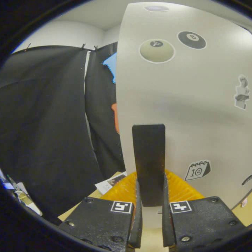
depth from camera for the white shoe cabinet door at [199, 115]
Use millimeters.
Answer:
roughly 130mm
Depth ordering question: point [77, 157] in front of point [105, 175] relative to the camera? Answer yes or no.
Answer:
yes
How far off is point [198, 113] from whoever took this picture? Use millimeters.
Answer:
roughly 131mm
Which one is closer up, point [99, 153] or point [108, 61]?
Answer:
point [108, 61]
how far away is point [115, 147] from the camera in this shot
Use millimeters.
Answer:
roughly 1077mm
point [92, 91] further than 430mm from cam
Answer yes or no.
Answer:
yes
So how far is the white shoe cabinet door at [199, 115] from point [99, 153]? Use millimeters.
Answer:
roughly 1179mm
